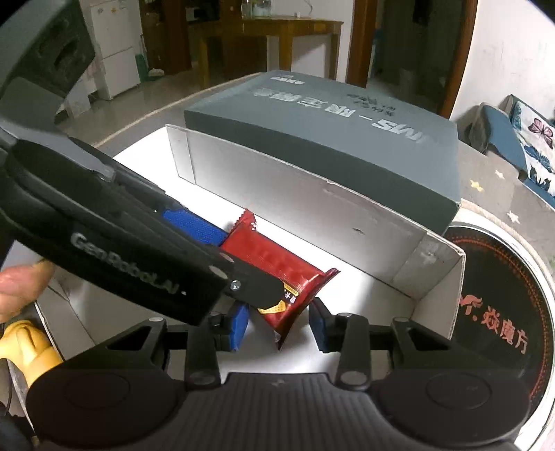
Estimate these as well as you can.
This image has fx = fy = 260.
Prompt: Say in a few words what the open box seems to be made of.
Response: cardboard

Prompt: Along the viewing direction, how far away is the packet at (x=278, y=264)? In millimetres, please. Use a full sentence.
Response: The distance from the camera to the packet at (x=278, y=264) is 161 millimeters.

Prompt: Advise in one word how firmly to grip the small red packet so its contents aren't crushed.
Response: gently

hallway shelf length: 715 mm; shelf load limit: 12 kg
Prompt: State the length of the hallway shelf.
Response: 715 mm

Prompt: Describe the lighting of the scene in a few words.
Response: bright indoor light

